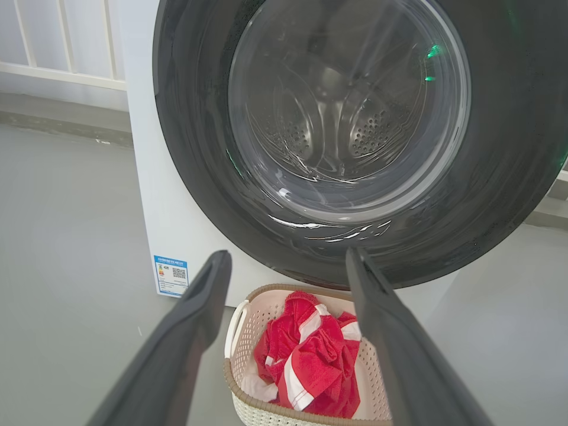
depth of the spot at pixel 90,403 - 476 millimeters.
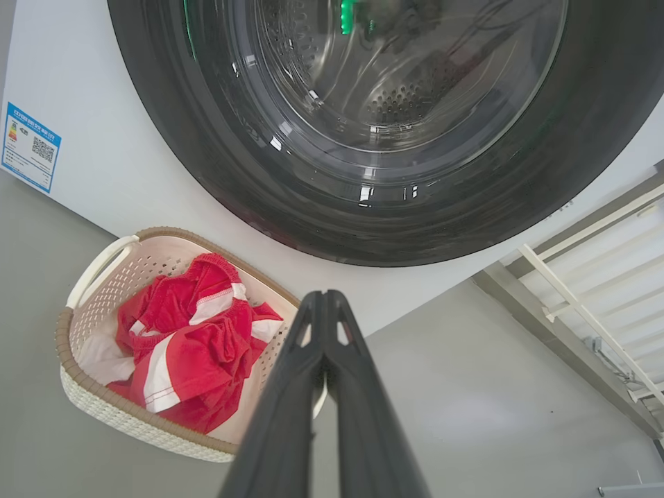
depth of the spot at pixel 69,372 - 283 millimeters.
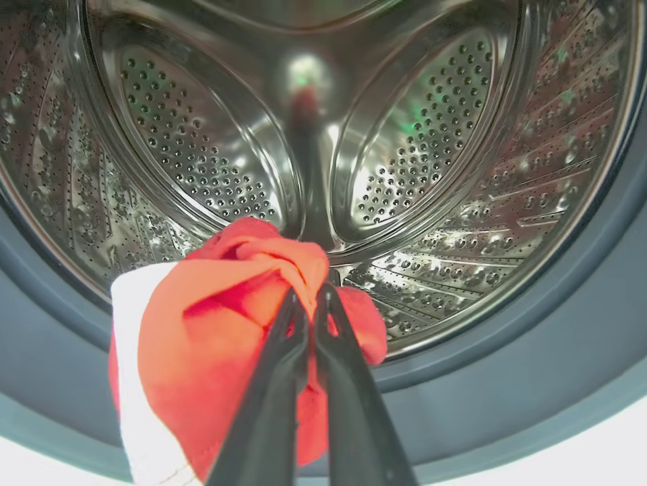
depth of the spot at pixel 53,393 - 154 millimeters.
